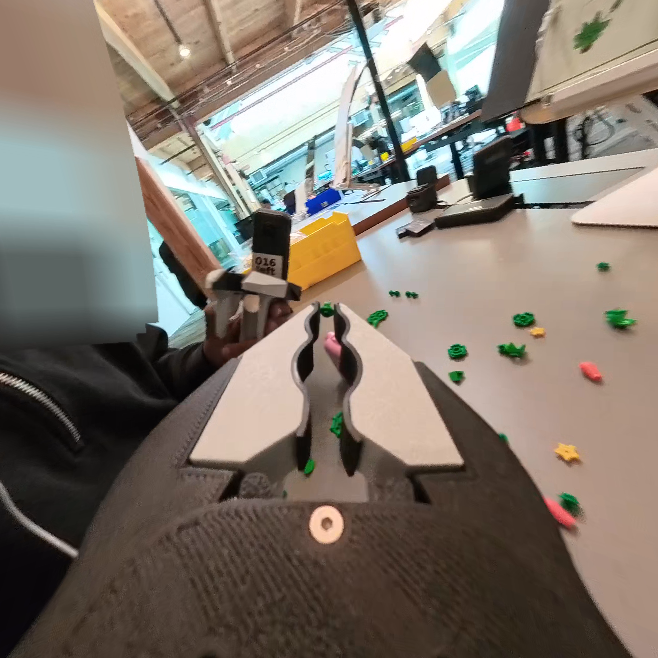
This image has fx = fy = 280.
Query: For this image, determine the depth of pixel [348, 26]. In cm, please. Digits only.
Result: 501.1
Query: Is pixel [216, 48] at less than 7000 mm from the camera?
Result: Yep
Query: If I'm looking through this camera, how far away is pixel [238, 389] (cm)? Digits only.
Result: 8.3
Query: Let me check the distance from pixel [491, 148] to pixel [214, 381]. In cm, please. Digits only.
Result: 68.1
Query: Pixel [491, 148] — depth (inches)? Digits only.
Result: 21.4
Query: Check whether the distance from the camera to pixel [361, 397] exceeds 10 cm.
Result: Nope
